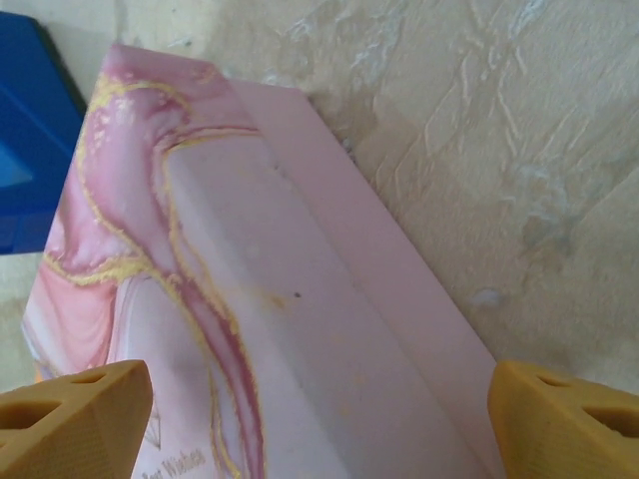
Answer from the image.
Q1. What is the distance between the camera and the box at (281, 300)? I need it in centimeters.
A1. 8.6 centimeters from the camera.

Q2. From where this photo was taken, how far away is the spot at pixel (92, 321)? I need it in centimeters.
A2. Approximately 12.4 centimeters.

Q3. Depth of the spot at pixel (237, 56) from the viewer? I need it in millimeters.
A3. About 160 millimeters.

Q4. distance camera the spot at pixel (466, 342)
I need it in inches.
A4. That's 4.5 inches.

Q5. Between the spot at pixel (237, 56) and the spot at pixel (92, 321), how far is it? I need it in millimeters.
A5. It comes to 114 millimeters.

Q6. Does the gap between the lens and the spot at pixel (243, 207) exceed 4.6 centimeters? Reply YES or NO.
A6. YES

